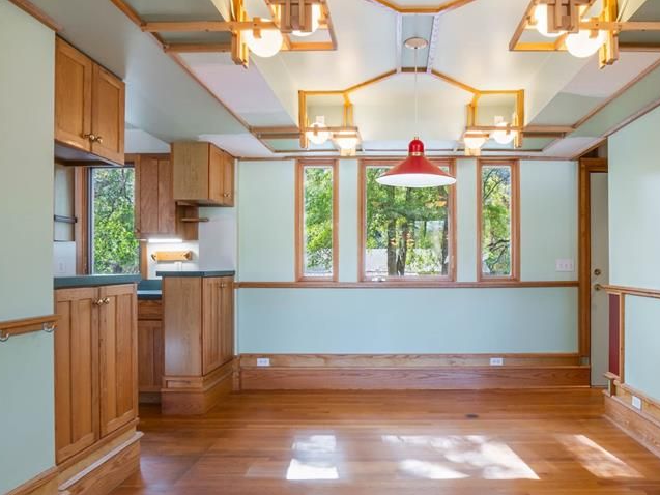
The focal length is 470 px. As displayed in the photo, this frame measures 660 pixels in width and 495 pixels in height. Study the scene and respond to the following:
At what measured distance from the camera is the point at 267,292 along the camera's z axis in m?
4.97

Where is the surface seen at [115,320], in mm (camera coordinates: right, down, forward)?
(-1222, 433, 2919)

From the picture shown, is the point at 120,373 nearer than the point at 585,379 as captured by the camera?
Yes

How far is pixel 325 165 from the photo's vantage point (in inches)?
196

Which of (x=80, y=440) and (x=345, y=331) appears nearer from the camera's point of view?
(x=80, y=440)

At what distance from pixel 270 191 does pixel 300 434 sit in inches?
98.5

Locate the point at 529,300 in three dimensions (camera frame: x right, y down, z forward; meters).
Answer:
(2.06, 0.55, 4.60)

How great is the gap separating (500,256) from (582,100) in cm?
202

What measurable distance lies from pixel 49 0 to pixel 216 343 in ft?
9.73

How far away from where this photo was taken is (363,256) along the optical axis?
486cm

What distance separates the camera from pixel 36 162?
2.30 metres

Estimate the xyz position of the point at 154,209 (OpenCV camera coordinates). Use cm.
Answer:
(-170, -36, 501)

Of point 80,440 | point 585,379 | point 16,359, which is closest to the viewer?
point 16,359

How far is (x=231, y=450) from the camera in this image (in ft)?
10.6

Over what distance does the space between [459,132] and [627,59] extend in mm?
1915

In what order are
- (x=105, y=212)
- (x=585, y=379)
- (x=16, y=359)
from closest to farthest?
(x=16, y=359)
(x=585, y=379)
(x=105, y=212)

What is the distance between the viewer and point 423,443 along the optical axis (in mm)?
3158

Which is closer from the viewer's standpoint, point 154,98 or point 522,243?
point 154,98

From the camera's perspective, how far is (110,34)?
244 centimetres

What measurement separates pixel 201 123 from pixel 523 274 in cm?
329

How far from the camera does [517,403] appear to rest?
4.04 m

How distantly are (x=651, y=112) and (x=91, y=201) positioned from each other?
17.5ft

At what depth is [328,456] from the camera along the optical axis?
9.96ft
